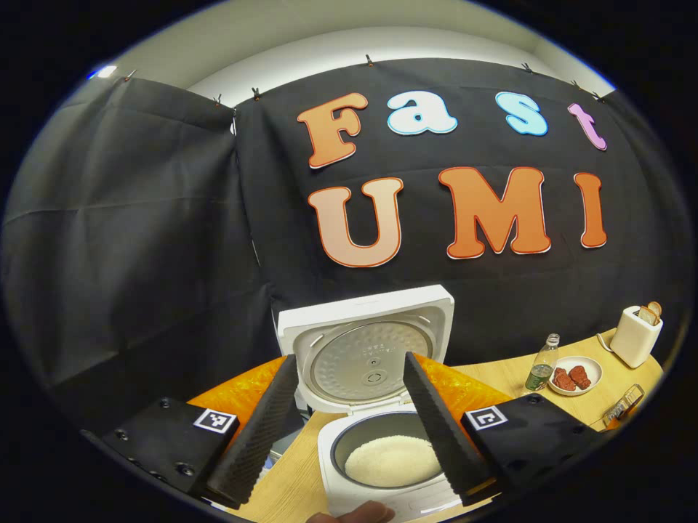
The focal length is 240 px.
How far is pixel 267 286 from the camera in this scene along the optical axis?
95.5 centimetres

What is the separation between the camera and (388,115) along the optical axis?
2.152 feet

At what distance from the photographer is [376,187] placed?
0.713 m

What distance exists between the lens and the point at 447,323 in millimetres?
288

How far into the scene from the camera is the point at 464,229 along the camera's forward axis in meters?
0.634

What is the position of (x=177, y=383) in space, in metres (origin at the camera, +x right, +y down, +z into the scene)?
(-0.488, 0.394, 0.441)

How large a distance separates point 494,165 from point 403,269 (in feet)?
1.606

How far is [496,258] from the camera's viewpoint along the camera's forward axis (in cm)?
61.2

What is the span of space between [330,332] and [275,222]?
0.730 meters

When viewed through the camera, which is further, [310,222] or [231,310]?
[310,222]

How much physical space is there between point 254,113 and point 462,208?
104.8 centimetres

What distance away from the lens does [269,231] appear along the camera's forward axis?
90.2cm

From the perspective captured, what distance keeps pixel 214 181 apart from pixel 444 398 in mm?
969

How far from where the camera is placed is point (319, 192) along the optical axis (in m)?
0.799

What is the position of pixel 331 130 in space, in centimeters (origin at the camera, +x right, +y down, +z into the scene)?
(-6.2, -55.6, 74.0)

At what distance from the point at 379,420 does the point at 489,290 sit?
551mm

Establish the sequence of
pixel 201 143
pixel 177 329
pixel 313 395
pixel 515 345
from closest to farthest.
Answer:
pixel 313 395 < pixel 177 329 < pixel 515 345 < pixel 201 143

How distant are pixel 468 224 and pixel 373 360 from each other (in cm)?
53.9

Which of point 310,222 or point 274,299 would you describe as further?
point 274,299

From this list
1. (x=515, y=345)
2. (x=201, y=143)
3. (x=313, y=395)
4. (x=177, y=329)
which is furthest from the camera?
(x=201, y=143)

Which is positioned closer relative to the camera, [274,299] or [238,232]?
[238,232]

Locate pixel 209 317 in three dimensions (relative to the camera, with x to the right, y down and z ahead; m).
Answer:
(-0.449, 0.205, 0.634)

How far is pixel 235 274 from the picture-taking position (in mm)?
788
